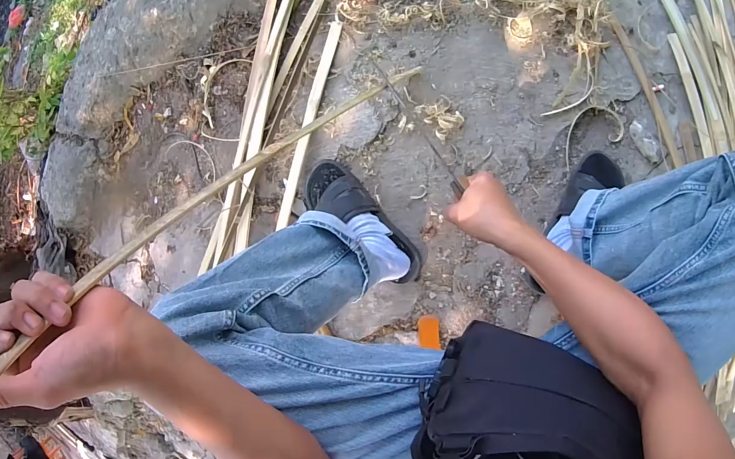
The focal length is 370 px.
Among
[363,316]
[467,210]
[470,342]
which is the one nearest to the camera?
[470,342]

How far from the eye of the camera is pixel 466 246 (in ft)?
2.21

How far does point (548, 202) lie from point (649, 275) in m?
0.34

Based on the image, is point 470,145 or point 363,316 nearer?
point 470,145

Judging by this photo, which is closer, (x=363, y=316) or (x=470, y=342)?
(x=470, y=342)

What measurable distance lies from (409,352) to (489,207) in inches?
7.53

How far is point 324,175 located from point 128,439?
1.43 meters

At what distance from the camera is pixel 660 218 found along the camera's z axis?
335mm

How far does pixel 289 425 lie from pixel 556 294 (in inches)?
11.60

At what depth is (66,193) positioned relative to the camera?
79.9 cm

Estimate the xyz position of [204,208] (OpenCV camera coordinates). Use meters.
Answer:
(-0.376, -0.048, 0.798)

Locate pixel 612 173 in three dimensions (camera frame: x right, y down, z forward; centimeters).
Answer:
(42.6, -9.9, 54.0)

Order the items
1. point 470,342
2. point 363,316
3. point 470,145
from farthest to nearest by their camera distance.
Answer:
point 363,316
point 470,145
point 470,342

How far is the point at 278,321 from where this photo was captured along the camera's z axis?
1.321ft

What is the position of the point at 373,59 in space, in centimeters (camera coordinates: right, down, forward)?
(1.0, -32.6, 66.1)

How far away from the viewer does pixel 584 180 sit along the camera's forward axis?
55.2 centimetres

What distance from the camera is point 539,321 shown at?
656mm

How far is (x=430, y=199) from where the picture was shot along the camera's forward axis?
2.232 ft

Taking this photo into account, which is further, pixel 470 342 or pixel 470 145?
pixel 470 145

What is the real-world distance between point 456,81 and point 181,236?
701 millimetres

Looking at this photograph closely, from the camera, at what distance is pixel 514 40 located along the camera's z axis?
23.04 inches

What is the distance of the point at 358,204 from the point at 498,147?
27.7 centimetres

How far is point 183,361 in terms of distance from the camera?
0.22 meters
